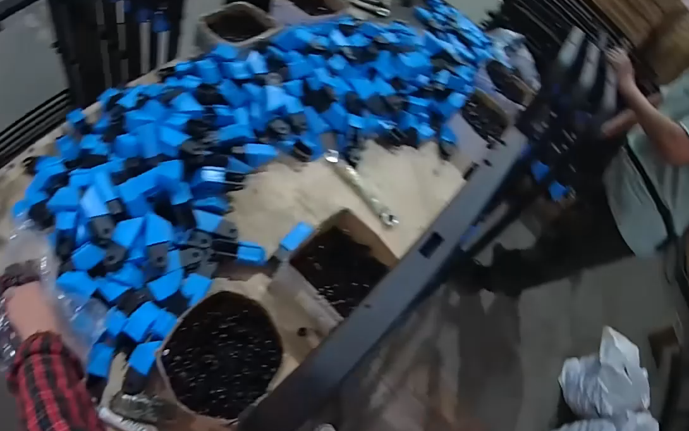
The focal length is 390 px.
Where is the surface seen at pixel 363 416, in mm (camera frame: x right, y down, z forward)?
(90, 681, 1220)

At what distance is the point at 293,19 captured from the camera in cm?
79.9

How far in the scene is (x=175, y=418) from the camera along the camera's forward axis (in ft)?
1.406

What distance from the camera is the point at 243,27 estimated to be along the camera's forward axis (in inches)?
29.44

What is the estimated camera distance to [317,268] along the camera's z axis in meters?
0.595

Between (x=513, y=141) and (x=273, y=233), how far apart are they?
1.254 ft

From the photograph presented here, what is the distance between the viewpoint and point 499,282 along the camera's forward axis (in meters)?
1.595

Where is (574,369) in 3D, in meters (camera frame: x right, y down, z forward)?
(1.194, 0.683, 1.587)

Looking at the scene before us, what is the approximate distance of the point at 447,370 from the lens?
1.403m

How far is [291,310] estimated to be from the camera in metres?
0.556

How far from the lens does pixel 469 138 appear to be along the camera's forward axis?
79.1cm

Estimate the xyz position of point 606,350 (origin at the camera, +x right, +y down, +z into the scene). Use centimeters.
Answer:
(125.3, 53.5, 142.1)

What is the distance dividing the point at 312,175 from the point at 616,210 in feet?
3.054

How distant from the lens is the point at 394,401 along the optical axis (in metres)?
1.289

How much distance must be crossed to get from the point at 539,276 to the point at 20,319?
1837 millimetres
